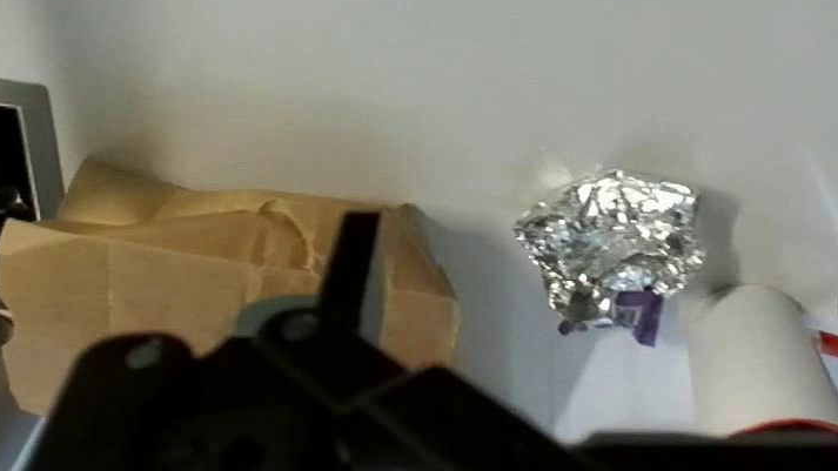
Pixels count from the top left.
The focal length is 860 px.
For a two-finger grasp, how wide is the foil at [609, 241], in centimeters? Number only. 10.3
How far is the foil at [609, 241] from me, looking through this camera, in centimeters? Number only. 48.7
